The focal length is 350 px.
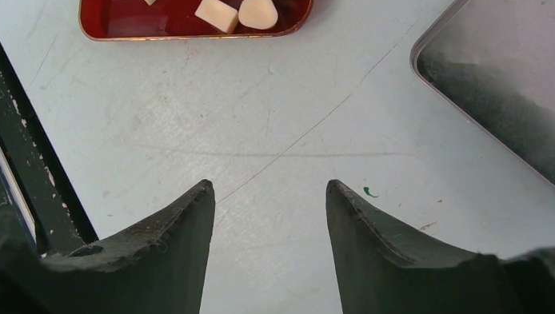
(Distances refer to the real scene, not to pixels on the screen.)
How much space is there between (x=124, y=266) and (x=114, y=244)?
0.022 metres

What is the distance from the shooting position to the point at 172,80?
327 mm

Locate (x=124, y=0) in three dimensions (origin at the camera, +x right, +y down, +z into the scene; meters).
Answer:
(-0.158, -0.162, 0.344)

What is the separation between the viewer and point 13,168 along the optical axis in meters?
0.387

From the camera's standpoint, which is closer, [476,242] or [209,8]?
[476,242]

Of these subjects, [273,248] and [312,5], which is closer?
[312,5]

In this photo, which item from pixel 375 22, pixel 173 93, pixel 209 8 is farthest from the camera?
pixel 173 93

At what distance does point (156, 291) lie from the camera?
77 mm

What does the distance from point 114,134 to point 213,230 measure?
0.475ft

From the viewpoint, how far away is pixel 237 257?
1.005 feet

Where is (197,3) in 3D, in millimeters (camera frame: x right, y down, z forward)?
(-76, -145, 317)

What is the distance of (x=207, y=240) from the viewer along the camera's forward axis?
134 mm

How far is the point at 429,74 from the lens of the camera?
26.1 centimetres

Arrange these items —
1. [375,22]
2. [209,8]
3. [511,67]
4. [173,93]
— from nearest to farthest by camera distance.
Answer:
[511,67], [375,22], [209,8], [173,93]

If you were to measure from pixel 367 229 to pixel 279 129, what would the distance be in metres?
0.211

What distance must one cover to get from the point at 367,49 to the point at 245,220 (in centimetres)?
17.7

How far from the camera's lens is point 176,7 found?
1.064 feet

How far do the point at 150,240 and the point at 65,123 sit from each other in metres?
0.351

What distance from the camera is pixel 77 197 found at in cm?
36.0

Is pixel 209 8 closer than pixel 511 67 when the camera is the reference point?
No

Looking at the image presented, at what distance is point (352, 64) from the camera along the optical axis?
278 millimetres

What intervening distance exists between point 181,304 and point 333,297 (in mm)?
211

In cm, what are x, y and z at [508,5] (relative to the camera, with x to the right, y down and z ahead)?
(16.6, -10.9, 24.6)
